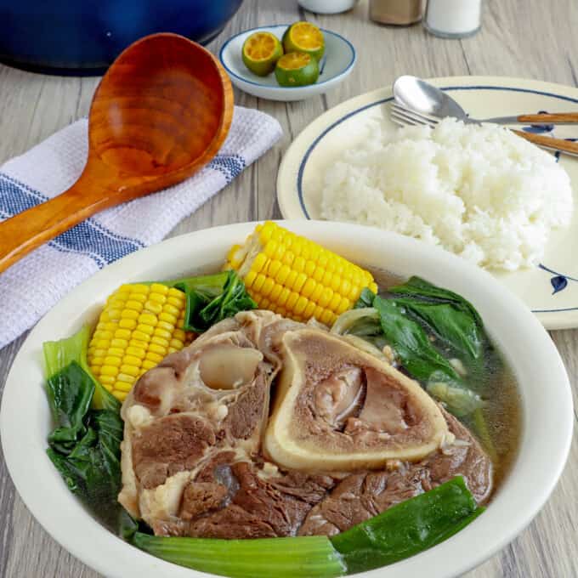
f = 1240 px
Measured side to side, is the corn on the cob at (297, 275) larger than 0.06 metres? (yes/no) no
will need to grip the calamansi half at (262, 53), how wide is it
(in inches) 1.0
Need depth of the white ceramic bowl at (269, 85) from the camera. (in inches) 34.1
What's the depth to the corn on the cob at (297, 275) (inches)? 24.2
